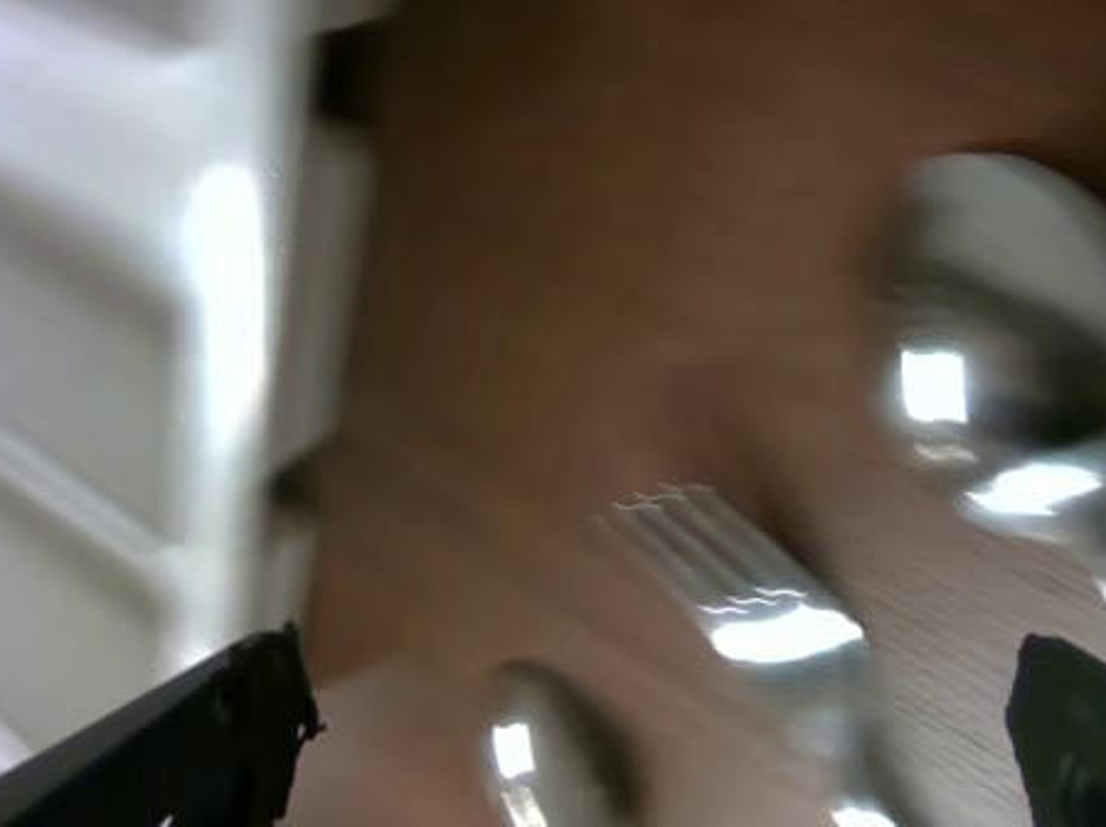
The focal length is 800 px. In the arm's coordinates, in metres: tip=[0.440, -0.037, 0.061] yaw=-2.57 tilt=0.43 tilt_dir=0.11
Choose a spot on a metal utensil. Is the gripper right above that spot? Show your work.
Metal utensil: at (782, 628)
Going straight down, the gripper lands at: (786, 482)
Offset right in the picture ≈ 0.000 m
Offset up in the picture ≈ -0.032 m
Picture right, in the arm's axes = (cos(yaw), sin(yaw)) = (cos(-2.57), sin(-2.57)) = (-0.841, -0.541)
Picture up, in the arm's axes = (-sin(yaw), cos(yaw)) = (0.541, -0.841)
Move = offset right * picture right + offset up * picture up = 0.000 * (-0.841, -0.541) + (-0.032) * (0.541, -0.841) = (-0.017, 0.027) m
Goal = tip + move = (0.440, -0.037) + (-0.017, 0.027) = (0.423, -0.010) m
Length of the move = sqrt((-0.017)^2 + 0.027^2) = 0.032 m
Lined up (within 0.02 m)? 0.032 >= 0.02, so no
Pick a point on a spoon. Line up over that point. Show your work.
Spoon: at (555, 774)
Going straight down, the gripper lands at: (786, 482)
Offset right in the picture ≈ -0.057 m
Offset up in the picture ≈ -0.088 m
Picture right, in the arm's axes = (cos(yaw), sin(yaw)) = (cos(-2.57), sin(-2.57)) = (-0.841, -0.541)
Picture up, in the arm's axes = (-sin(yaw), cos(yaw)) = (0.541, -0.841)
Move = offset right * picture right + offset up * picture up = -0.057 * (-0.841, -0.541) + (-0.088) * (0.541, -0.841) = (0.000, 0.105) m
Goal = tip + move = (0.440, -0.037) + (0.000, 0.105) = (0.440, 0.068) m
Length of the move = sqrt(0.000^2 + 0.105^2) = 0.105 m
Already lined up (within 0.02 m)? 0.105 >= 0.02, so no
